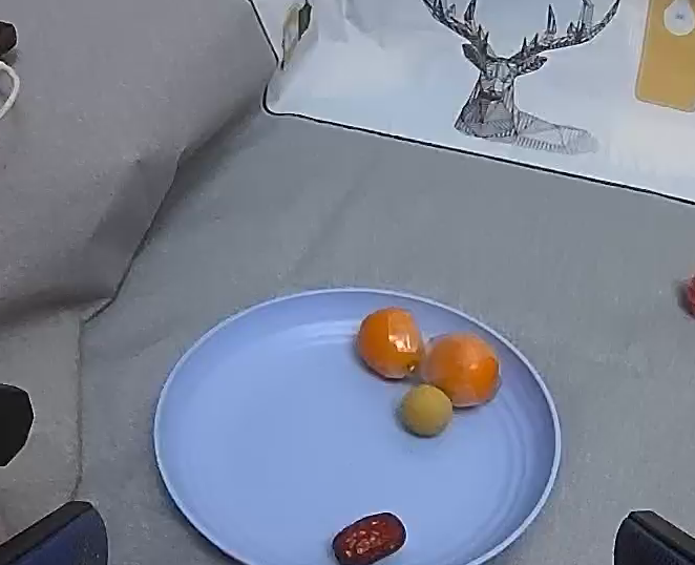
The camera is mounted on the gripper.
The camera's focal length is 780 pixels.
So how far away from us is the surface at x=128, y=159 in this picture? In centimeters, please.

Maybe 45.2 centimetres.

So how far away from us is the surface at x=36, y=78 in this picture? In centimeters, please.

Maybe 43.5 centimetres.

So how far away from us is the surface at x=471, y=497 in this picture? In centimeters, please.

Maybe 36.7 centimetres.

